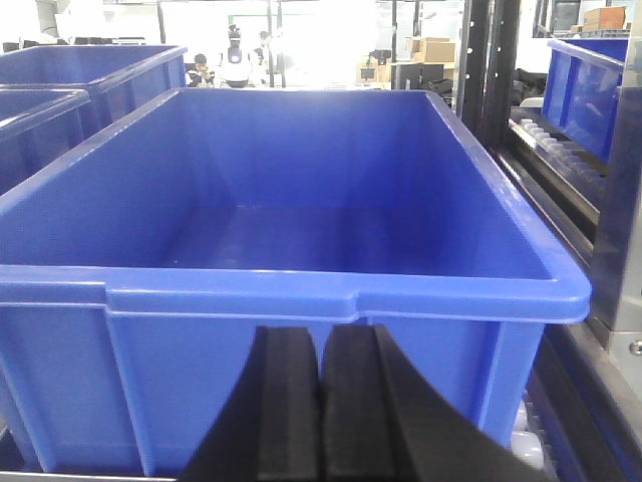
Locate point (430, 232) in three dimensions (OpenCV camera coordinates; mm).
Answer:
(124, 10, 563)

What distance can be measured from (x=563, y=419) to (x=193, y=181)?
0.514 meters

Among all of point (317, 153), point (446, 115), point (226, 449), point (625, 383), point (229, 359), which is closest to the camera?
point (226, 449)

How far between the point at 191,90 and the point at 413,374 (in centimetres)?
63.4

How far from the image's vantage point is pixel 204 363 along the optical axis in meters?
0.279

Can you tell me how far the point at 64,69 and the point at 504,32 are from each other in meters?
0.930

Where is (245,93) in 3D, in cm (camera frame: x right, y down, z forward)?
(-10.0, -17.3, 66.3)

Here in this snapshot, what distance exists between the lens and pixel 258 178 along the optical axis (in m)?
0.699

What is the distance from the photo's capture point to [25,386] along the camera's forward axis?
11.50 inches

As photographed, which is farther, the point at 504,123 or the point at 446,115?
the point at 504,123

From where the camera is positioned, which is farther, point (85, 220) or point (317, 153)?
point (317, 153)

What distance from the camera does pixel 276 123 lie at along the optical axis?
67.0 cm

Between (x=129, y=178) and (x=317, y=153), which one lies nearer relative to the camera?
(x=129, y=178)

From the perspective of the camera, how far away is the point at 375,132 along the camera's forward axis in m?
0.670

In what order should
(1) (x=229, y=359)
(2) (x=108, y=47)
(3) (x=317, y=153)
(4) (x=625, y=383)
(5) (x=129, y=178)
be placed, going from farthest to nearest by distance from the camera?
(2) (x=108, y=47)
(3) (x=317, y=153)
(5) (x=129, y=178)
(4) (x=625, y=383)
(1) (x=229, y=359)

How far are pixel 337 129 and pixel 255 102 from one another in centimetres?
11.4

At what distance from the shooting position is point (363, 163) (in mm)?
686

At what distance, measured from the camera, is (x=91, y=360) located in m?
0.282

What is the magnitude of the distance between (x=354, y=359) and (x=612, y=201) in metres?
0.400

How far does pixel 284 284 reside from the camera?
25.2 centimetres

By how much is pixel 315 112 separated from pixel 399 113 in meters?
0.111

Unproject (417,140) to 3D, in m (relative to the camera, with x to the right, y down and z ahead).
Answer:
(0.129, -0.111, 0.662)

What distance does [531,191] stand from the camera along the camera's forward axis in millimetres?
821
